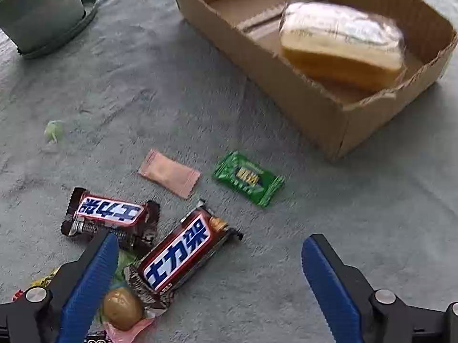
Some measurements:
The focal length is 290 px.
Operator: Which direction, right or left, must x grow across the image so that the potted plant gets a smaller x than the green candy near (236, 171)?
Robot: Right.
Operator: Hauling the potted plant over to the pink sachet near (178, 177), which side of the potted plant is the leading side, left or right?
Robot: Right.
